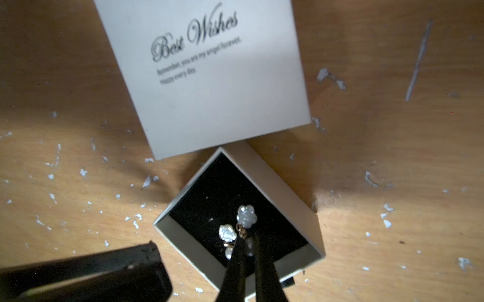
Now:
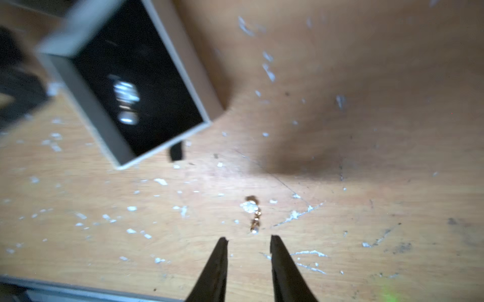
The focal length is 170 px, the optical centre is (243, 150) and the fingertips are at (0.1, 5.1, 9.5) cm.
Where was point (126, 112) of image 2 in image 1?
[230, 249]
